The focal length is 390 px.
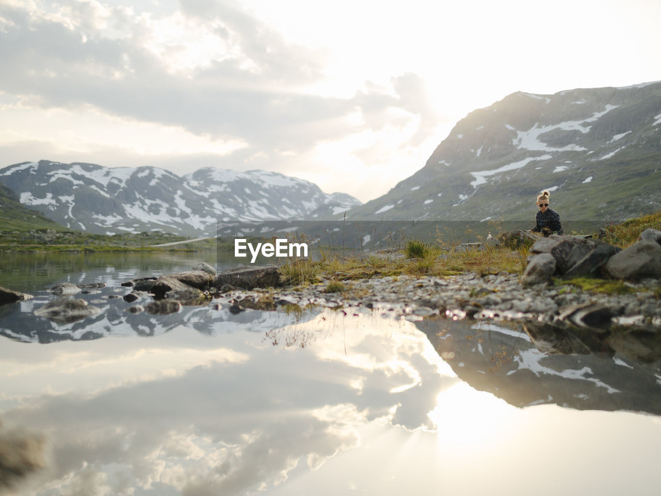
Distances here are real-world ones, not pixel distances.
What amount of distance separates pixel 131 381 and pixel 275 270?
8656mm

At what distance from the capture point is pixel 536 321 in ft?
23.2

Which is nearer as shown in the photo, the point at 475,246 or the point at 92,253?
the point at 475,246

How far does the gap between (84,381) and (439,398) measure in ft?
13.1

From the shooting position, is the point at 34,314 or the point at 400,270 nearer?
the point at 34,314

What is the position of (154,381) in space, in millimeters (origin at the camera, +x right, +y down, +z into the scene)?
(-2022, 1538, 4465)

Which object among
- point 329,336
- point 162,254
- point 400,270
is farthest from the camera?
point 162,254

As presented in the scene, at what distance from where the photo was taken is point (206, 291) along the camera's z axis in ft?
41.7

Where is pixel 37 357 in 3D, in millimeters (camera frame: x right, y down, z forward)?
(-4140, 1548, 5489)

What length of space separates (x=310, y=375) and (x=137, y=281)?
13.4 meters

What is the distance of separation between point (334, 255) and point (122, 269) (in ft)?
66.7

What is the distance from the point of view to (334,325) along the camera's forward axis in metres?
7.50

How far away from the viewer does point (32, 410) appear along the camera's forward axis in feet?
12.1

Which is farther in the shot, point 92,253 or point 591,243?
point 92,253

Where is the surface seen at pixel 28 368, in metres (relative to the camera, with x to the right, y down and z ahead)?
(-3.88, 1.55, 4.98)

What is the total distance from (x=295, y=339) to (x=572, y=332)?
445 centimetres

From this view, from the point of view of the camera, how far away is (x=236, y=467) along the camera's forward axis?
2.81 metres

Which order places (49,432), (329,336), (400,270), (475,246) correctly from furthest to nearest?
(475,246)
(400,270)
(329,336)
(49,432)

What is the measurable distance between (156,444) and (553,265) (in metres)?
8.59

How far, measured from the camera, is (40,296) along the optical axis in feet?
41.1

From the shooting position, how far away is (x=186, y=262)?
42.8m

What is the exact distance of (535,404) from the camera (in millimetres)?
3803

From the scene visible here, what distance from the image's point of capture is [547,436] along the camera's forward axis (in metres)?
3.20
